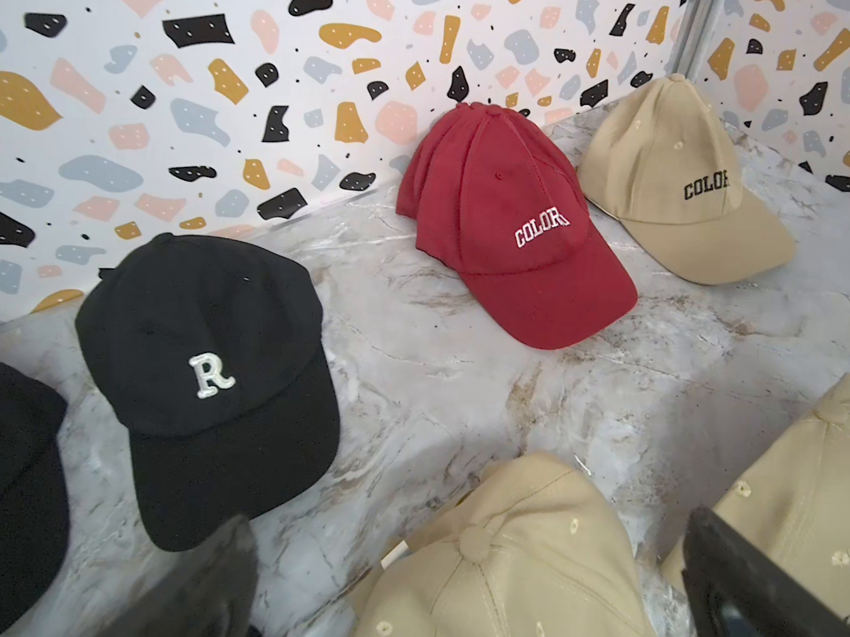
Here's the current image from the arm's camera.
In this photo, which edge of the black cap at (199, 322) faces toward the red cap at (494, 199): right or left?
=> Right.
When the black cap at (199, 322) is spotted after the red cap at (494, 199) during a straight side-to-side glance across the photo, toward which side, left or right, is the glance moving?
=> Left.
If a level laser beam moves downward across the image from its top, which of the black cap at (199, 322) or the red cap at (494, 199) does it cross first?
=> The red cap.
